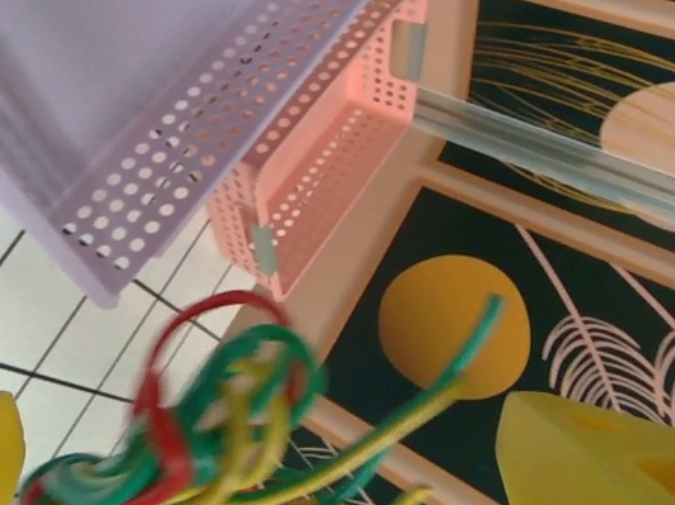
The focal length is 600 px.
* **lateral move to align with the lavender basket at pixel (72, 20) (centimeters; count right as positive):** -10.4
* **Up/down to aim the jaws at the lavender basket at pixel (72, 20) (camera frame):** up
* **approach-axis distance from fingertips to the lavender basket at pixel (72, 20) (centimeters):** 27.7
